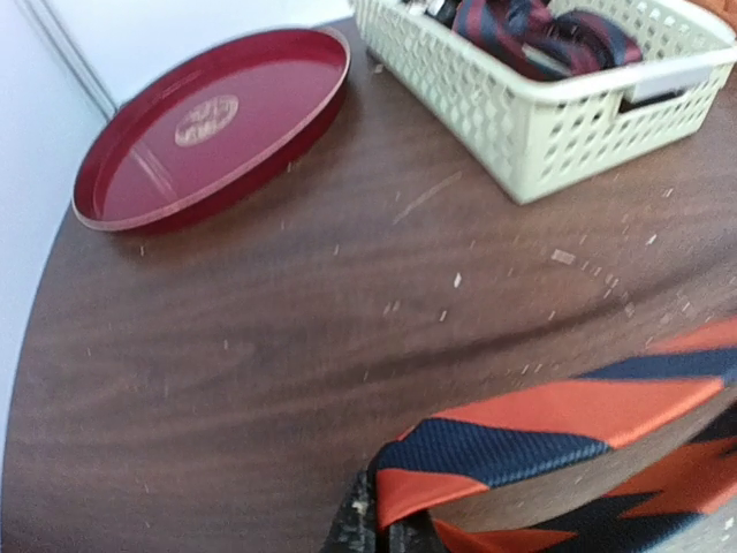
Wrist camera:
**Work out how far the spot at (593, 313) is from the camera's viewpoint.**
0.175 meters

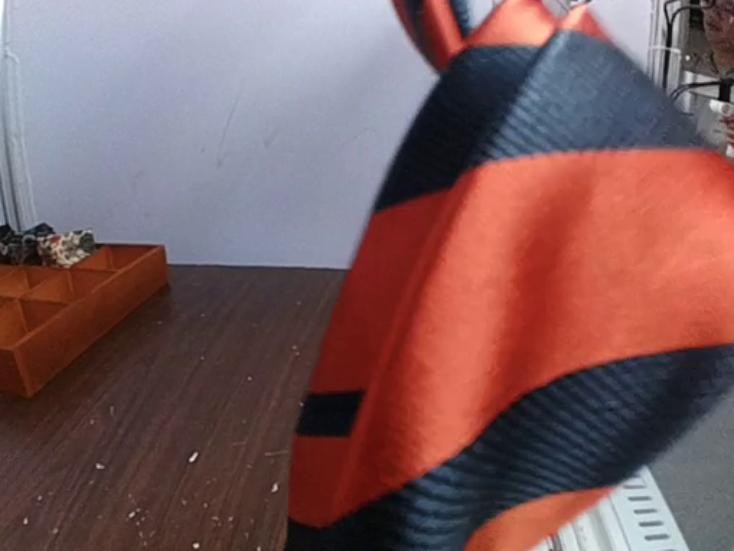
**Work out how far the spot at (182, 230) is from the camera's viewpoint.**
0.706 meters

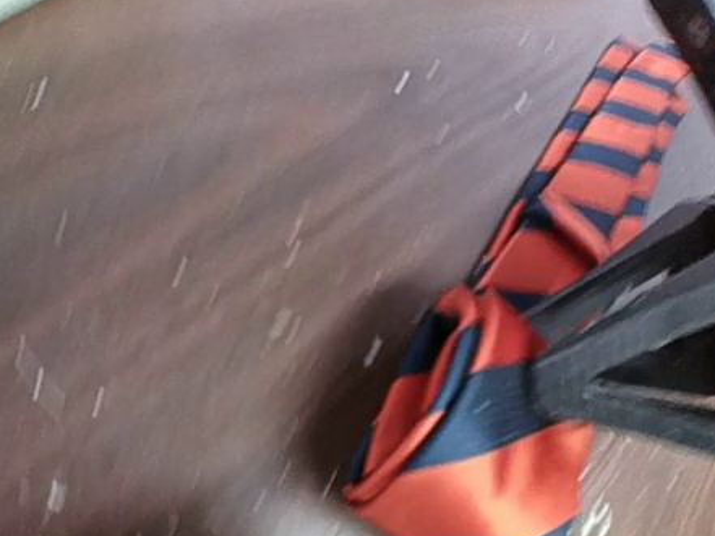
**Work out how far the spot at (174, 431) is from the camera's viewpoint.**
0.120 meters

